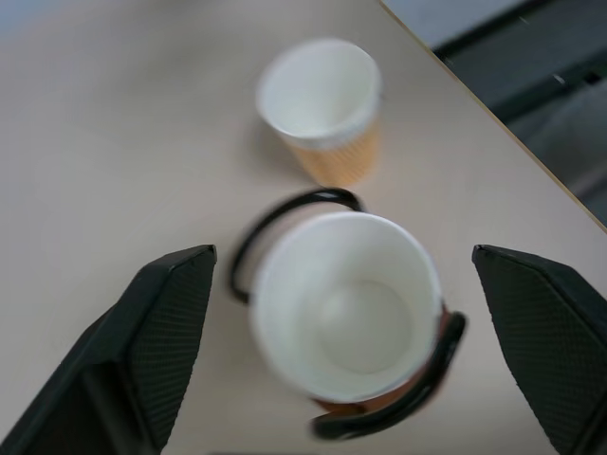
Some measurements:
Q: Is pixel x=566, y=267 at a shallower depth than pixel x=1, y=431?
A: yes
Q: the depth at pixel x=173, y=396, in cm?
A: roughly 7.3 centimeters
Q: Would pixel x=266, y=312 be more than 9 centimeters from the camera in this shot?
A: yes
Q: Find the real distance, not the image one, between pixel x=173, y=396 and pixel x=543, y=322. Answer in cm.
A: roughly 7.5 centimeters
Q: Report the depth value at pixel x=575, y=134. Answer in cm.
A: roughly 40.0 centimeters
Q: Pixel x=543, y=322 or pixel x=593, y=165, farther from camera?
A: pixel x=593, y=165
